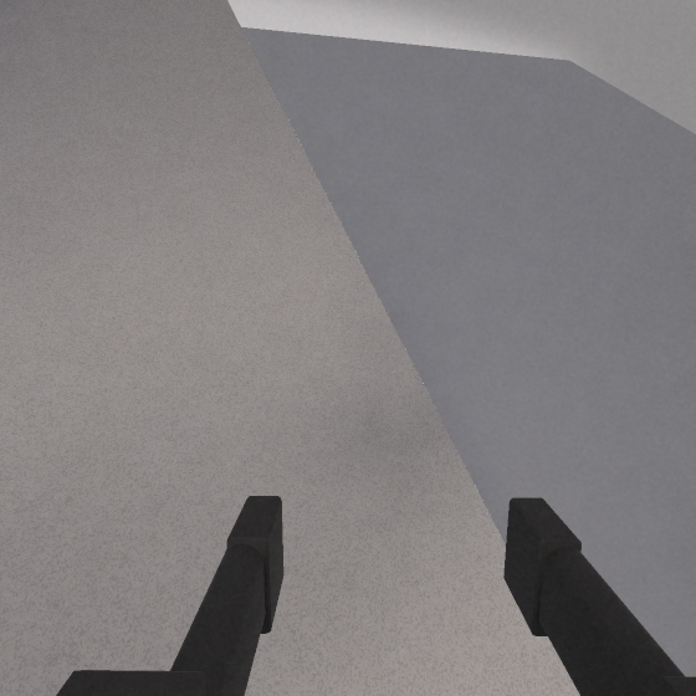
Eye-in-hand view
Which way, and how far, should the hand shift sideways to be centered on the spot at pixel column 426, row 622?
1.6 inches to the right
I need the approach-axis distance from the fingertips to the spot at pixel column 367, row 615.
about 5.6 inches
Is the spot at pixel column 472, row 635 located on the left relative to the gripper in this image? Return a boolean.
false
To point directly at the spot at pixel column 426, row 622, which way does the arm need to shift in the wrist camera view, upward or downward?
down
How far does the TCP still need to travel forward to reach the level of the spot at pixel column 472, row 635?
about 5.6 inches
